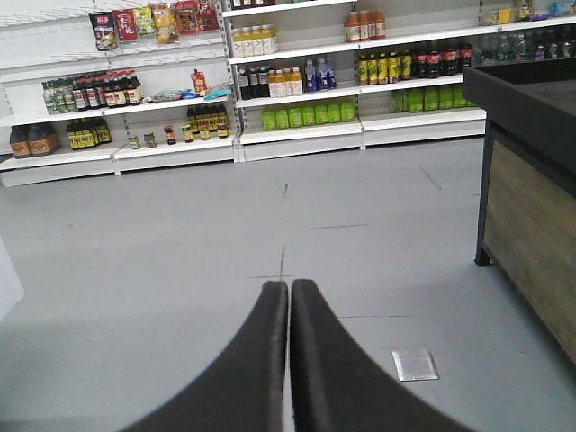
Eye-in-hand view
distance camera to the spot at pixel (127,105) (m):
3.23
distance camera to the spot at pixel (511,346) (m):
1.34
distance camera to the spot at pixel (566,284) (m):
1.12
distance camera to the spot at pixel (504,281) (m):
1.62
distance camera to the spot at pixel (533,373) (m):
1.24
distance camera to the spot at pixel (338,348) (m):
0.08
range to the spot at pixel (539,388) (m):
1.19
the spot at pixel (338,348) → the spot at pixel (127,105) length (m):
3.43
